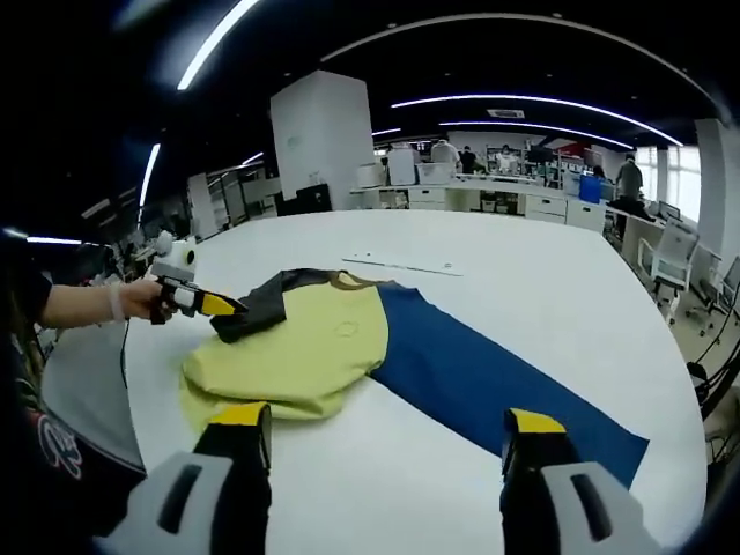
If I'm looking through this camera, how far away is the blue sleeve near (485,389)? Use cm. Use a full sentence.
The blue sleeve near (485,389) is at a depth of 21.2 cm.
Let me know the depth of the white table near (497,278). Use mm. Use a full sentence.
The z-distance from the camera to the white table near (497,278) is 413 mm.
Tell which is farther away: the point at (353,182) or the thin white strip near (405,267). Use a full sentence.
Of the point at (353,182) and the thin white strip near (405,267), the one sitting further away is the point at (353,182).
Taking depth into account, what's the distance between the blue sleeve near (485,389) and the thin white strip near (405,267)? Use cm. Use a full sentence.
Between the blue sleeve near (485,389) and the thin white strip near (405,267), the distance is 32.5 cm.
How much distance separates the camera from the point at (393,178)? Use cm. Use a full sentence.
The camera is separated from the point at (393,178) by 234.9 cm.
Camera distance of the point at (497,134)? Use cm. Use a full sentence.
The point at (497,134) lies at roughly 470.1 cm from the camera.
